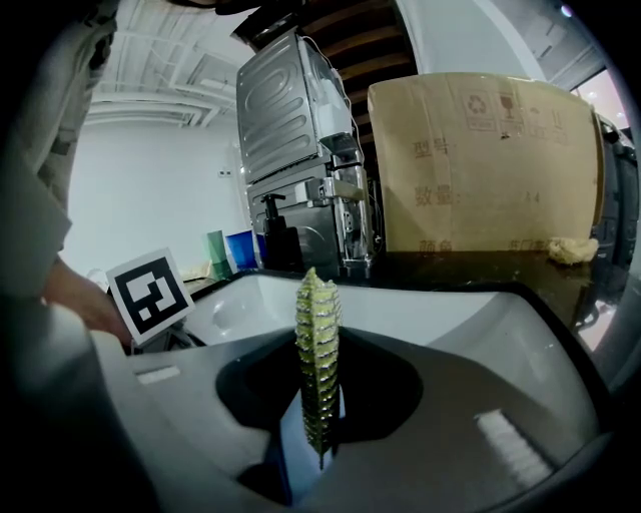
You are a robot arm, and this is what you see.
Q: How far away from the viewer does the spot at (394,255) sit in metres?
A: 0.248 m
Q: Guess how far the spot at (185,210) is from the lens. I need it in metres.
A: 1.492 m
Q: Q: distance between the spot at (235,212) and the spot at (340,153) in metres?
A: 2.396 m
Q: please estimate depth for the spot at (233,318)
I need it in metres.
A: 0.245 m
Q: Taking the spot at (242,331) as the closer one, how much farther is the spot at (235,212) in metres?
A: 1.851 m
